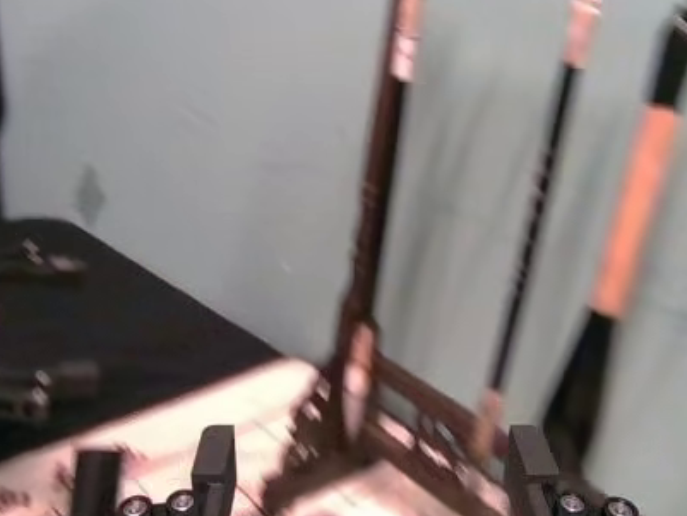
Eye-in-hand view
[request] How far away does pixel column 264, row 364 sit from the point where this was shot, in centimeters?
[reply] Somewhere near 60.3 centimeters.
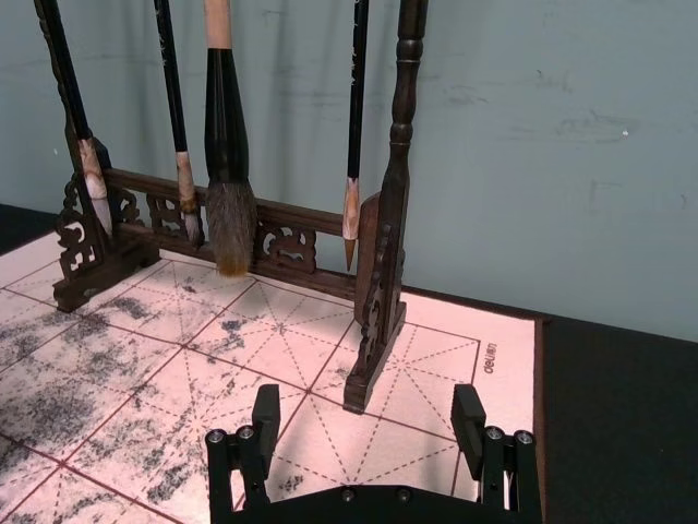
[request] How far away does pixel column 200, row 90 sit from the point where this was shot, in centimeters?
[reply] Somewhere near 38.7 centimeters.
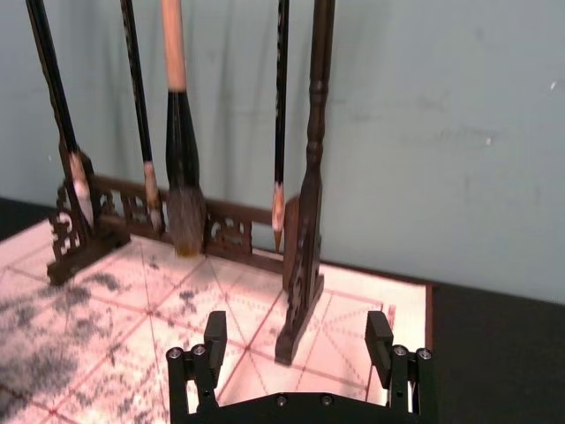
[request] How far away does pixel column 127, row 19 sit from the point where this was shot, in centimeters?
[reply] Somewhere near 24.4 centimeters.
